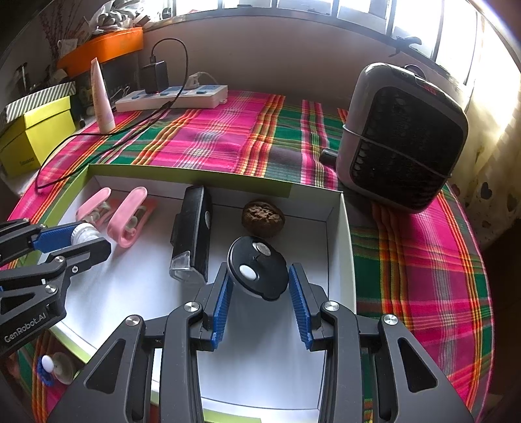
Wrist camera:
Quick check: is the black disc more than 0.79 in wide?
Yes.

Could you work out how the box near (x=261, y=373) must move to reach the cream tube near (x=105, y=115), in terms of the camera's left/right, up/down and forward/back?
Left: 10.5 in; up: 10.6 in; forward: 5.8 in.

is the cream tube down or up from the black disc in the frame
Up.

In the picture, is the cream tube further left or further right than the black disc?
Left.

